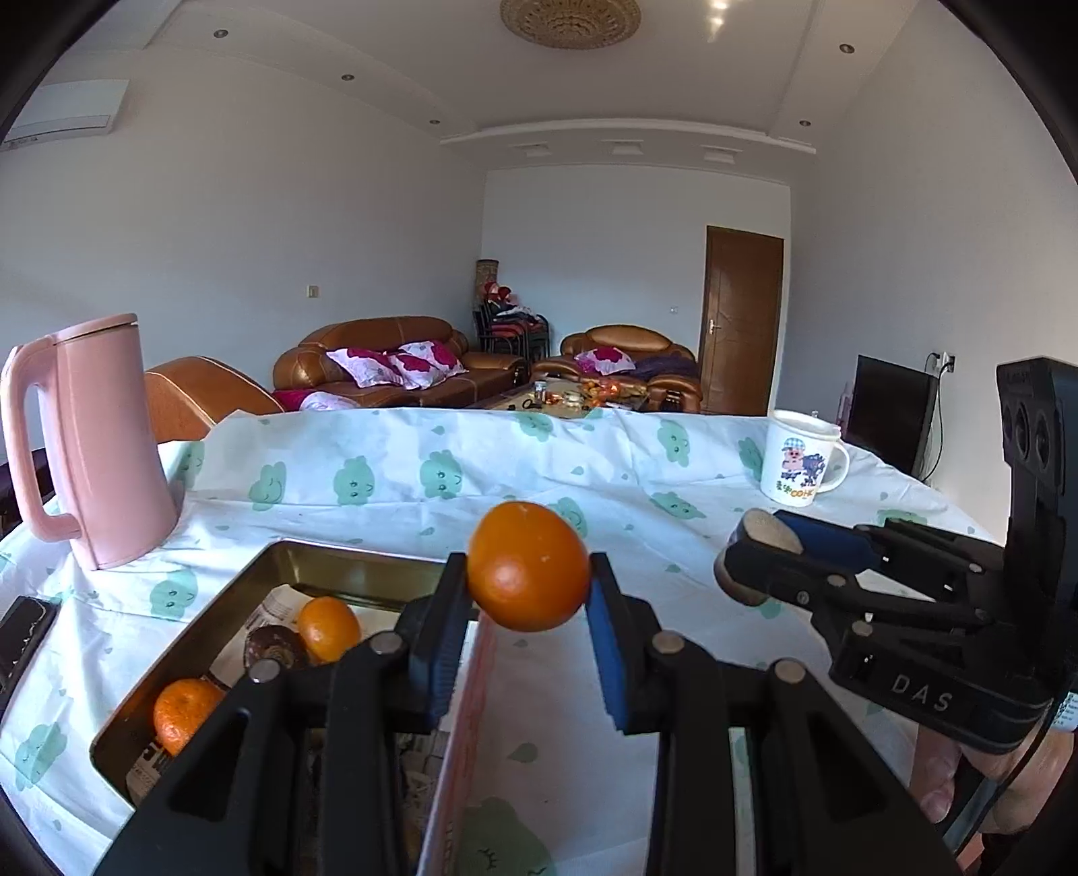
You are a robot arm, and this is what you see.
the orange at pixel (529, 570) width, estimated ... 32 mm
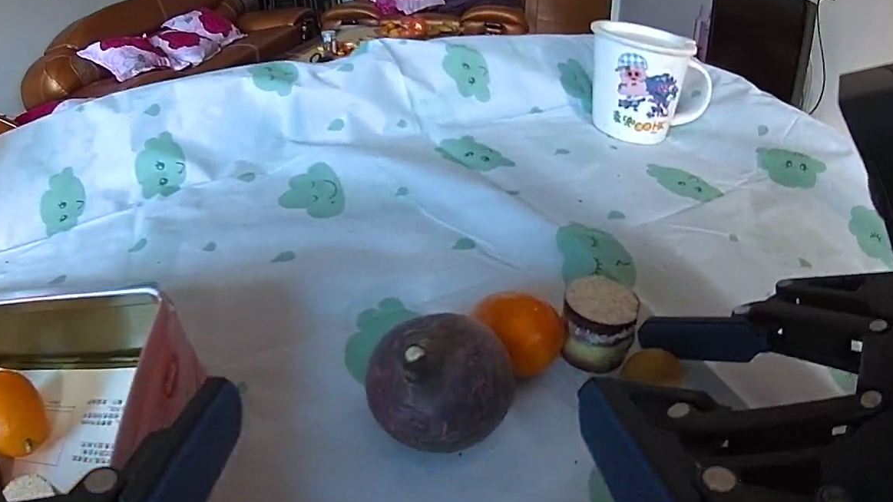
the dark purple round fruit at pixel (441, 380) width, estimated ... 48 mm
